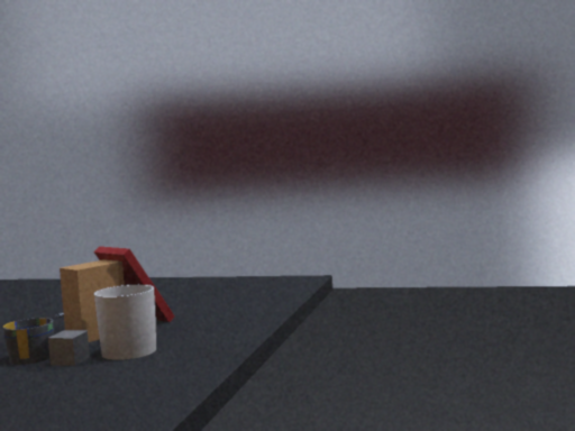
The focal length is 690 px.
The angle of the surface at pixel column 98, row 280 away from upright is 0 degrees.
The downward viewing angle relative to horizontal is 5 degrees.
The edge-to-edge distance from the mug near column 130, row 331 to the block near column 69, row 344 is 13 millimetres.
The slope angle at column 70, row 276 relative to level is 90 degrees.
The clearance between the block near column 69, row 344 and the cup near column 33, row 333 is 14 millimetres.
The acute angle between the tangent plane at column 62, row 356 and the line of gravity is 0 degrees.
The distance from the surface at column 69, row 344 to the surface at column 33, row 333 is 51 millimetres.
